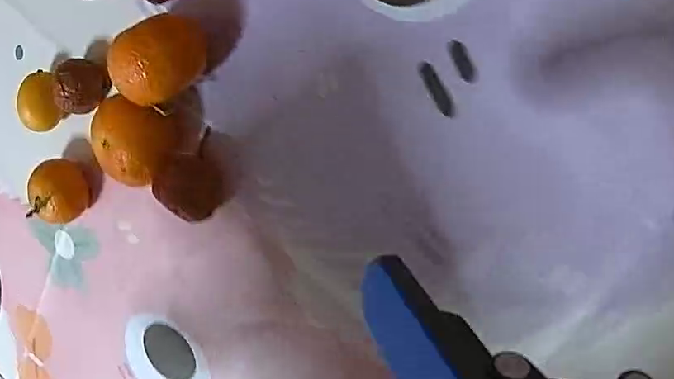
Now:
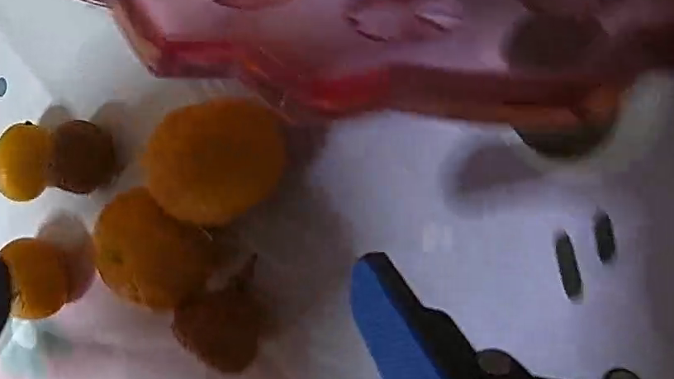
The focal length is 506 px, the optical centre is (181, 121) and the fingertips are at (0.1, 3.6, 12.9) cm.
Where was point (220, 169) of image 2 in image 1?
[160, 64]
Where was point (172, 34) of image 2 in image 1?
out of view
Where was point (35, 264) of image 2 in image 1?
[61, 175]
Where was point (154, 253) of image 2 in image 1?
[129, 133]
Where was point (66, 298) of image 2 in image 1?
[88, 201]
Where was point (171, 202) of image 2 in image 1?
[134, 96]
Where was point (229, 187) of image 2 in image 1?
[168, 76]
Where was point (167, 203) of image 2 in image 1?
[132, 97]
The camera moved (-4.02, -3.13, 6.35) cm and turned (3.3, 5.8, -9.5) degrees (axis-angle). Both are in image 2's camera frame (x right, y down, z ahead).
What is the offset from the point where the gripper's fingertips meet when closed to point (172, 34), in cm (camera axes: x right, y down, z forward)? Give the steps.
Match in image 1: out of view, so can't triangulate
Depth by eye ≈ 11.5 cm
Right of the camera = (x − centre x) × depth ÷ focal length = (172 − 181) × 11.5 ÷ 506 = -0.2 cm
Down from the camera = (y − centre y) × depth ÷ focal length = (34 − 121) × 11.5 ÷ 506 = -2.0 cm
From the fingertips = (right, down, depth) − fingertips = (-0.2, -2.0, 11.5) − (0.1, 3.6, 12.9) = (-0.3, -5.6, -1.4) cm
Would the fingertips close on that exact spot? no
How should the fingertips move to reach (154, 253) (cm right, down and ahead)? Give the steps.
Match in image 1: (129, 133)
Lens distortion: small
With the camera's turn undone = (129, 133) rotated by (-3.3, -5.8, 9.5) degrees = (73, 149)
Shift in y = 149 − 253 = -104 px
Pixels from centre = 149 − 121 = 28 px
Depth = (focal length × move down − pixels from centre × move ahead) ÷ shift = (506 × (-3.13) − 28 × 6.35) ÷ (-104) = (-1583.78 − 177.8) ÷ (-104) = -1761.58 ÷ (-104) = 16.9 cm
Right of the camera = (x − centre x) × depth ÷ focal length = (154 − 181) × 16.9 ÷ 506 = -0.9 cm
Down from the camera = (y − centre y) × depth ÷ focal length = (253 − 121) × 16.9 ÷ 506 = 4.4 cm
From the fingertips = (right, down, depth) − fingertips = (-0.9, 4.4, 16.9) − (0.1, 3.6, 12.9) = (-1.0, 0.8, 4.0) cm
Would the fingertips close on that exact spot? no
